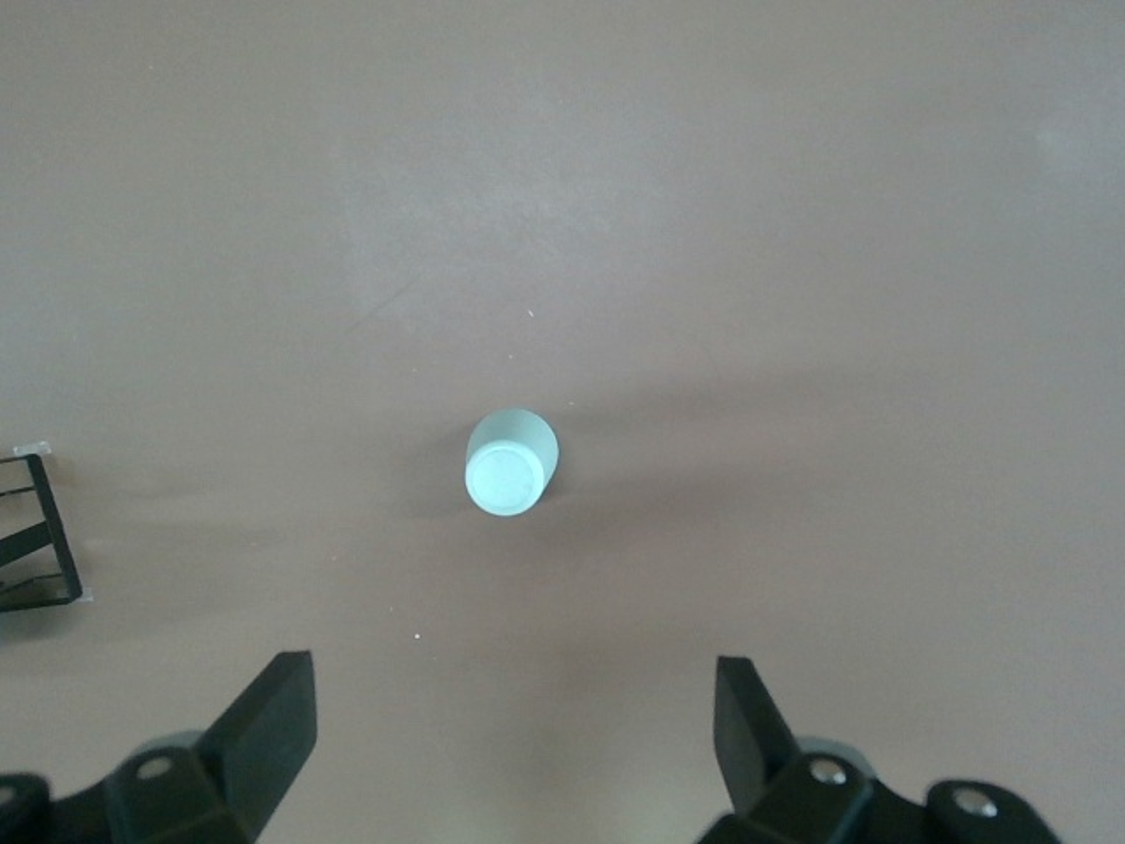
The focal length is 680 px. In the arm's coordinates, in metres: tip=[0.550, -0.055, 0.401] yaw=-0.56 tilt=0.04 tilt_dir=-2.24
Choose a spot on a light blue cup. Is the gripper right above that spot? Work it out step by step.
Light blue cup: at (514, 447)
Going straight down, the gripper lands at: (551, 418)
Error right in the image ~ -0.025 m
Error up in the image ~ -0.007 m
Image right, in the arm's axes = (cos(yaw), sin(yaw)) = (cos(-0.56), sin(-0.56)) = (0.847, -0.531)
Image up, in the arm's axes = (-sin(yaw), cos(yaw)) = (0.531, 0.847)
Move = error right * image right + error up * image up = -0.025 * (0.847, -0.531) + (-0.007) * (0.531, 0.847) = (-0.025, 0.007) m
Target = tip + move = (0.550, -0.055) + (-0.025, 0.007) = (0.525, -0.048) m
Length of the move = sqrt((-0.025)**2 + 0.007**2) = 0.026 m
Lined up (within 0.02 m)? 0.026 >= 0.02, so no
